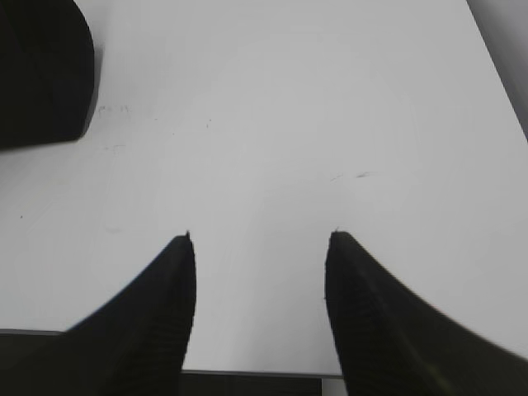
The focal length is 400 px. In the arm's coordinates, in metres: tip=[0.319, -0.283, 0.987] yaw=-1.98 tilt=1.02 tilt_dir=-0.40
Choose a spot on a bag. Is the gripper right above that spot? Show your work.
Bag: pixel (41, 69)
Spot straight below the gripper: (263, 385)
Offset right in the image ≈ -0.191 m
Offset up in the image ≈ 0.241 m
Image right, in the arm's axes = (cos(yaw), sin(yaw)) = (cos(-1.98), sin(-1.98)) = (-0.398, -0.917)
Image up, in the arm's axes = (-sin(yaw), cos(yaw)) = (0.917, -0.398)
Move = offset right × image right + offset up × image up = -0.191 × (-0.398, -0.917) + 0.241 × (0.917, -0.398) = (0.297, 0.079) m
New position = tip + move = (0.319, -0.283) + (0.297, 0.079) = (0.616, -0.204) m
Distance to move = √(0.297² + 0.079²) = 0.307 m
Lined up (within 0.02 m)? 0.307 ≥ 0.02, so no
